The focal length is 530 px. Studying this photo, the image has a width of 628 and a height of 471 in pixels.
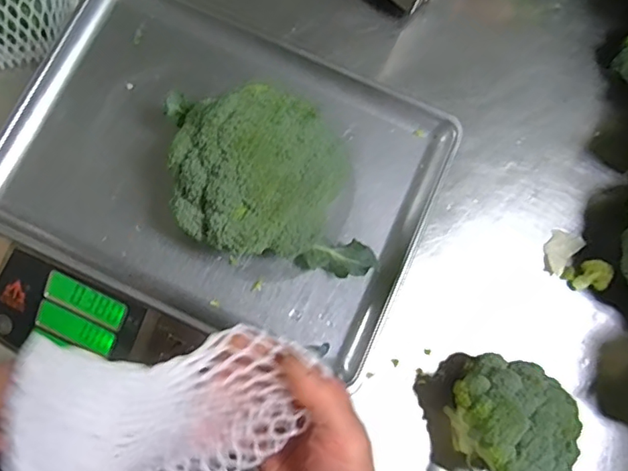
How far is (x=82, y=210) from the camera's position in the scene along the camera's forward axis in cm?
41.0

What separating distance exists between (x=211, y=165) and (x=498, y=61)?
42.3 centimetres

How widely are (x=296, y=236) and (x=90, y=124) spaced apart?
20.2 cm

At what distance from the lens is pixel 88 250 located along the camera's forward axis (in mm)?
406

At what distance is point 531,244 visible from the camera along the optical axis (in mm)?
570

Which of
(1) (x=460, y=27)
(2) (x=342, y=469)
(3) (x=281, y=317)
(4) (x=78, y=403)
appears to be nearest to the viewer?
(4) (x=78, y=403)

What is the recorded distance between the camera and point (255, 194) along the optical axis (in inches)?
13.36

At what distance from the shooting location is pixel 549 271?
0.570m

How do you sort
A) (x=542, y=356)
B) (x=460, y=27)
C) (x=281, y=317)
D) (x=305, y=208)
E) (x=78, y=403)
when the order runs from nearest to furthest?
(x=78, y=403), (x=305, y=208), (x=281, y=317), (x=542, y=356), (x=460, y=27)

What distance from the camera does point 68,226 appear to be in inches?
15.97

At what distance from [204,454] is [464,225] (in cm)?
36.1

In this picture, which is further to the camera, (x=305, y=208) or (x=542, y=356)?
(x=542, y=356)

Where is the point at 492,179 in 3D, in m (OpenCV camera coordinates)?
(0.185, -0.059, 0.579)

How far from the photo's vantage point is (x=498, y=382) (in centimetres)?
46.7

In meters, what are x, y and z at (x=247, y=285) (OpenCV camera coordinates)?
(-0.053, 0.040, 0.417)

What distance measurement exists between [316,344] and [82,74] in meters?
0.295

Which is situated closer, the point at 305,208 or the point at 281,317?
the point at 305,208

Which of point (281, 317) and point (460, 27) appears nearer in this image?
point (281, 317)

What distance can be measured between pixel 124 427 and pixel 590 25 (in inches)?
26.24

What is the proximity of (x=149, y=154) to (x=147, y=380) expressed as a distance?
228 millimetres

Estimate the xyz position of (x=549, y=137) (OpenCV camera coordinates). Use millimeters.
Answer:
(252, -106, 604)

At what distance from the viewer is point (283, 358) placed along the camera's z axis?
301mm

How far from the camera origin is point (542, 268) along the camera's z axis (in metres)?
0.570
